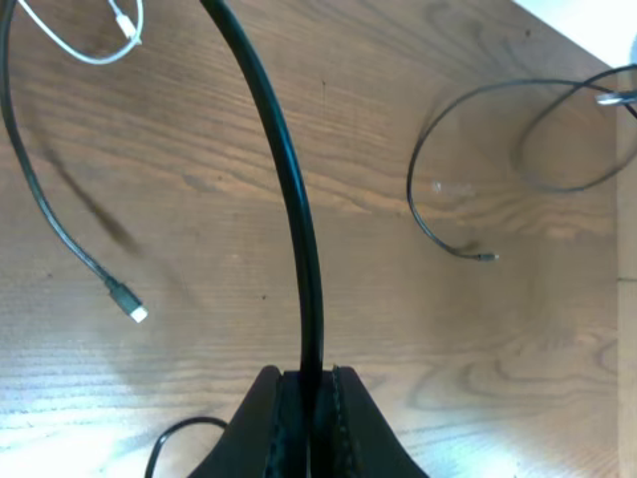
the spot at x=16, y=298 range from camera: 285 millimetres
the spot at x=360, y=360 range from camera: 458 millimetres
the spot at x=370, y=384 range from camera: 466 millimetres
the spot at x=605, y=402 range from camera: 794 millimetres
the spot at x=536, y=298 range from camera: 665 millimetres
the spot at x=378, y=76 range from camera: 485 millimetres
